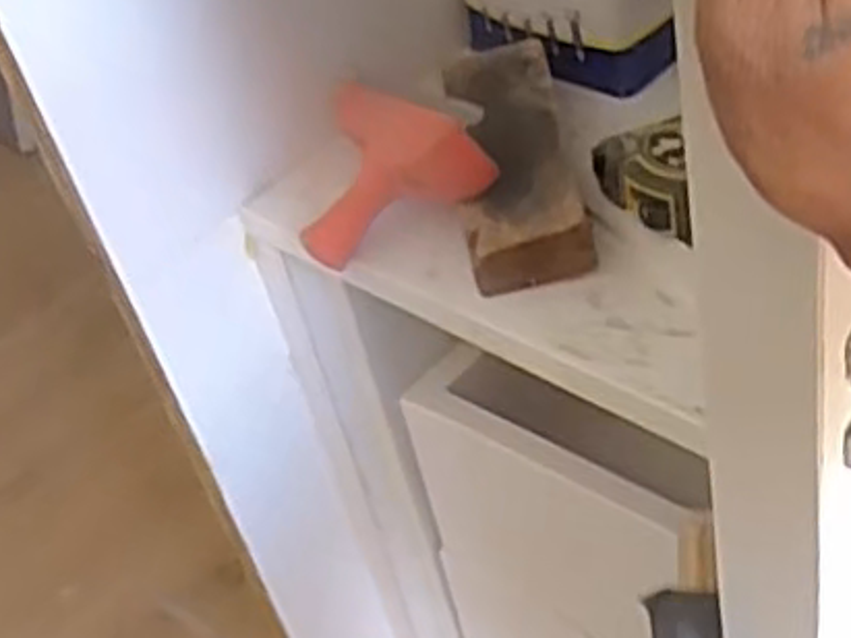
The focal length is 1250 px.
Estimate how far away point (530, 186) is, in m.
0.64
